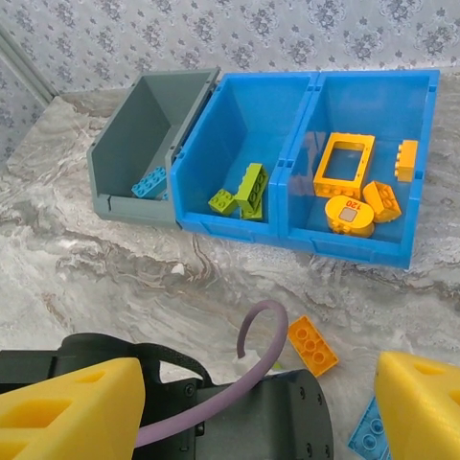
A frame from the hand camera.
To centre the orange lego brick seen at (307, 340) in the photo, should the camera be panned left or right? right
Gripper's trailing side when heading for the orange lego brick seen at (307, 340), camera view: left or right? left
